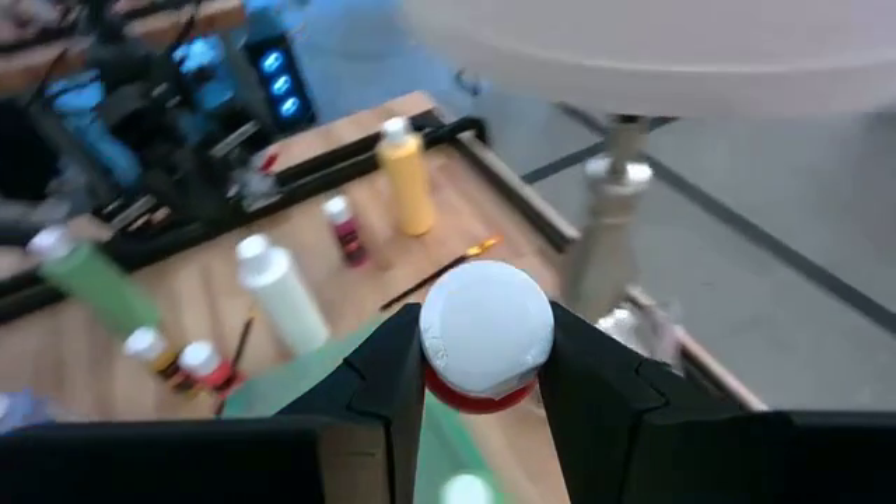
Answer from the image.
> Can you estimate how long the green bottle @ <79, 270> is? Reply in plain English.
It measures roughly 15.6 cm.
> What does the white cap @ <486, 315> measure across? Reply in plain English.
Around 2.7 cm across.
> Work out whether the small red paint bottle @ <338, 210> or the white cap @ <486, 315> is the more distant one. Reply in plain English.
Looks like the small red paint bottle.
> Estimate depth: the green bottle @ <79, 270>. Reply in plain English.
Somewhere near 46.5 cm.
